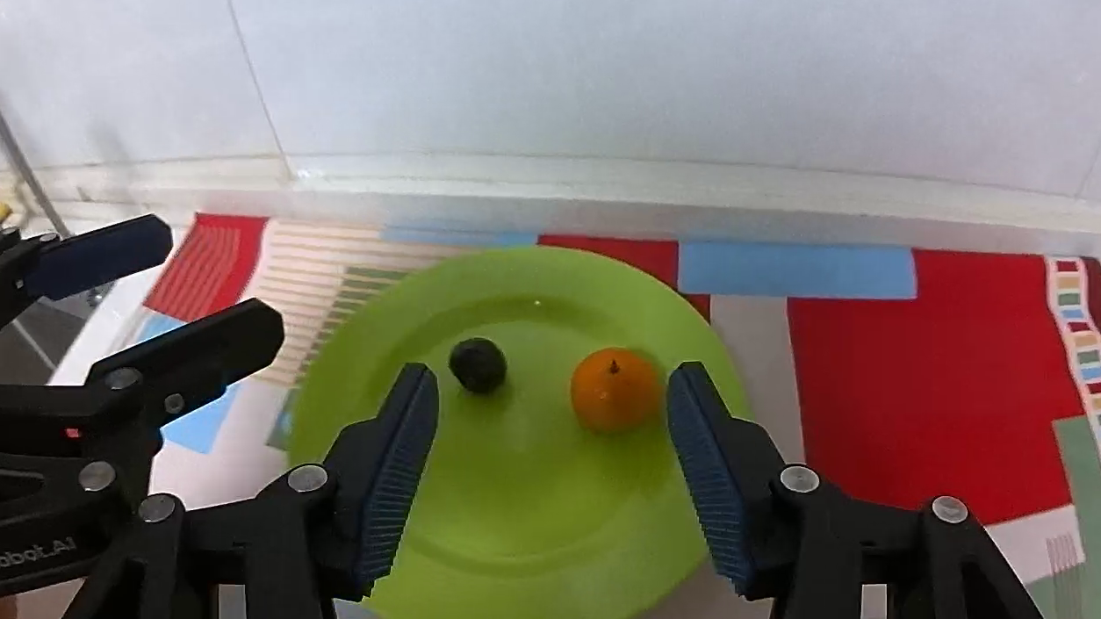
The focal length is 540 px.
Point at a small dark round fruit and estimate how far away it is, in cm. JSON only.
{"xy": [477, 363], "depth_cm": 25.5}
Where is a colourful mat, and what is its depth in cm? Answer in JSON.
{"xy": [922, 397], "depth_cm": 23.5}
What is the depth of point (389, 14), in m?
0.273
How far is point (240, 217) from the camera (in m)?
0.374
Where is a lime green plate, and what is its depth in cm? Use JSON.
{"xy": [526, 537], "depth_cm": 20.8}
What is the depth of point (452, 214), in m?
0.342
